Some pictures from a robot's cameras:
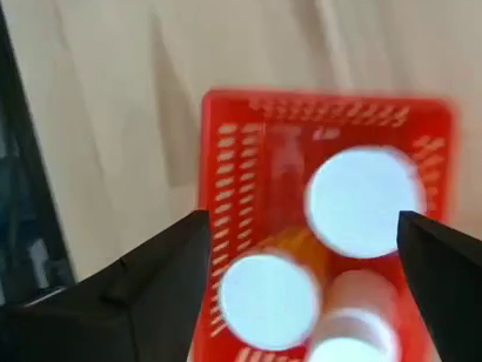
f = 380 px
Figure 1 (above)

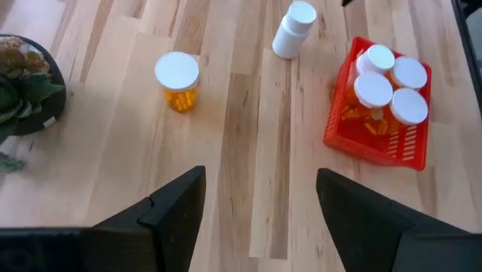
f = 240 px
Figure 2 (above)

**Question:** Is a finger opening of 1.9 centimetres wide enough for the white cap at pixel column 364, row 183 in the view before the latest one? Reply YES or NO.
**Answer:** NO.

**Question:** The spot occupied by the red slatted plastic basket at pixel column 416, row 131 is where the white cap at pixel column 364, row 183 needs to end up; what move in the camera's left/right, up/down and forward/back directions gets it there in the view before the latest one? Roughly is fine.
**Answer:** 3 centimetres right, 2 centimetres up, 3 centimetres forward.

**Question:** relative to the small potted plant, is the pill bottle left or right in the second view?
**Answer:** Right.

